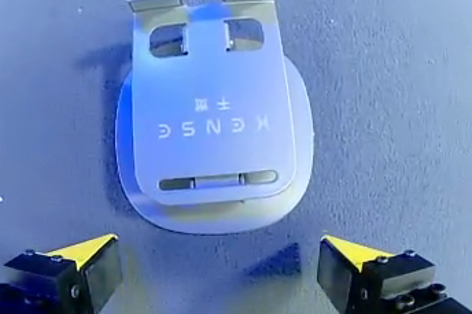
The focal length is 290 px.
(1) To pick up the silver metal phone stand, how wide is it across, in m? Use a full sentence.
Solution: The width across the silver metal phone stand works out to 0.084 metres.
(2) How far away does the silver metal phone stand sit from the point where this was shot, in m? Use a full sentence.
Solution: From the viewpoint of this photo, the silver metal phone stand is 0.102 metres away.
